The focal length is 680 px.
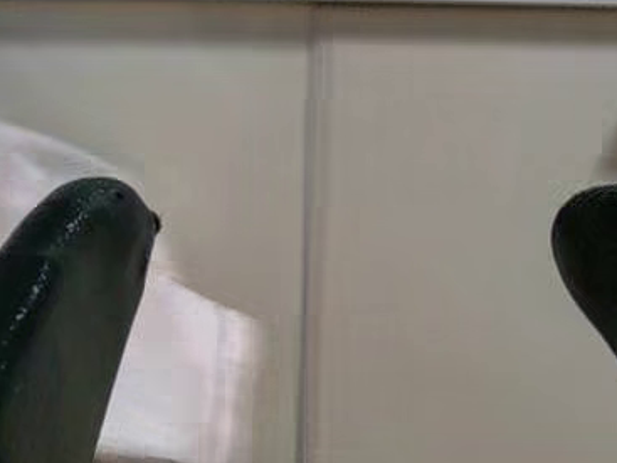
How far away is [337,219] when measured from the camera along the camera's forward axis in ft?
1.338

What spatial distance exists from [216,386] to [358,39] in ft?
0.612

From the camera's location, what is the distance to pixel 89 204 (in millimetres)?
89

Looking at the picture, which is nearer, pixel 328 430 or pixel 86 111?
pixel 86 111

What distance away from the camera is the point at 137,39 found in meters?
0.341

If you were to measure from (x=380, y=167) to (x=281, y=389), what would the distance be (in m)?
0.184

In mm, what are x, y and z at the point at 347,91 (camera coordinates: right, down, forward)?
(21, -75, 362)

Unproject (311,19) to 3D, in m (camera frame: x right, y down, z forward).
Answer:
(0.002, -0.107, 0.338)

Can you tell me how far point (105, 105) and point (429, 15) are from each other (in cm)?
17.7

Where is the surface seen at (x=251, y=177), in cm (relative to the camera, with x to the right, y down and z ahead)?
(-3.3, -3.1, 39.1)

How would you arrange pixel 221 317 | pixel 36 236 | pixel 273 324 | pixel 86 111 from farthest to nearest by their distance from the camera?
pixel 273 324 → pixel 86 111 → pixel 221 317 → pixel 36 236

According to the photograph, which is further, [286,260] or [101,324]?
[286,260]

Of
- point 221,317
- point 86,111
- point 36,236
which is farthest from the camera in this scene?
point 86,111

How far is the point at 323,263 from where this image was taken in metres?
0.425

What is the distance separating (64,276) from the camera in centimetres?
7.3

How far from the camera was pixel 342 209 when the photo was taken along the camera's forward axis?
40.4cm

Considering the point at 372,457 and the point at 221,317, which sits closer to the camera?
the point at 221,317

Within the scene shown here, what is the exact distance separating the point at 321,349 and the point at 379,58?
20.5 centimetres

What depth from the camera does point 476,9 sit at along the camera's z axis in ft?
1.096

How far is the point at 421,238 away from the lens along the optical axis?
41.4 centimetres

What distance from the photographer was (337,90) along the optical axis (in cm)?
36.1

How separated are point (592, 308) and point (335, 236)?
31.6 cm
